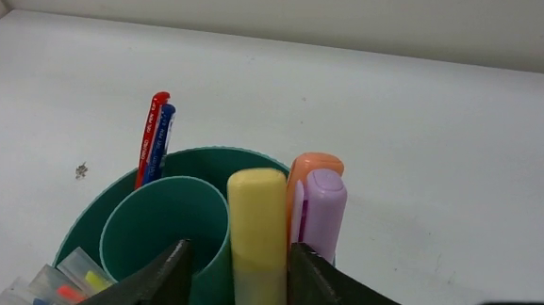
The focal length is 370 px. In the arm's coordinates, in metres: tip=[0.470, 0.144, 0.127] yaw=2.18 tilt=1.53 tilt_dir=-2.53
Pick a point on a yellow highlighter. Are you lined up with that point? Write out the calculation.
Yellow highlighter: pixel (255, 189)
Spot straight below the gripper: (239, 249)
Error right in the picture ≈ 0.011 m
Error up in the picture ≈ 0.013 m
Picture right, in the arm's axes = (cos(yaw), sin(yaw)) = (cos(2.18), sin(2.18)) = (-0.572, 0.820)
Picture up, in the arm's axes = (-sin(yaw), cos(yaw)) = (-0.820, -0.572)
Move = error right · picture right + error up · picture up = 0.011 · (-0.572, 0.820) + 0.013 · (-0.820, -0.572) = (-0.017, 0.002) m
Target = tip + move = (0.470, 0.144) + (-0.017, 0.002) = (0.453, 0.146) m
Length of the move = √((-0.017)² + 0.002²) = 0.017 m
Lined up (within 0.02 m)? 0.017 < 0.02, so yes
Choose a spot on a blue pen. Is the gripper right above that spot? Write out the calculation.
Blue pen: pixel (168, 110)
Spot straight below the gripper: (239, 249)
Error right in the picture ≈ -0.042 m
Error up in the picture ≈ 0.096 m
Picture right, in the arm's axes = (cos(yaw), sin(yaw)) = (cos(2.18), sin(2.18)) = (-0.572, 0.820)
Picture up, in the arm's axes = (-sin(yaw), cos(yaw)) = (-0.820, -0.572)
Move = error right · picture right + error up · picture up = -0.042 · (-0.572, 0.820) + 0.096 · (-0.820, -0.572) = (-0.055, -0.089) m
Target = tip + move = (0.470, 0.144) + (-0.055, -0.089) = (0.415, 0.055) m
Length of the move = √((-0.055)² + (-0.089)²) = 0.105 m
Lined up (within 0.02 m)? 0.105 ≥ 0.02, so no
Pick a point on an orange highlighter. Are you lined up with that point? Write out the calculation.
Orange highlighter: pixel (308, 162)
Spot straight below the gripper: (239, 249)
Error right in the picture ≈ 0.032 m
Error up in the picture ≈ 0.037 m
Picture right, in the arm's axes = (cos(yaw), sin(yaw)) = (cos(2.18), sin(2.18)) = (-0.572, 0.820)
Picture up, in the arm's axes = (-sin(yaw), cos(yaw)) = (-0.820, -0.572)
Move = error right · picture right + error up · picture up = 0.032 · (-0.572, 0.820) + 0.037 · (-0.820, -0.572) = (-0.049, 0.005) m
Target = tip + move = (0.470, 0.144) + (-0.049, 0.005) = (0.421, 0.149) m
Length of the move = √((-0.049)² + 0.005²) = 0.049 m
Lined up (within 0.02 m)? 0.049 ≥ 0.02, so no
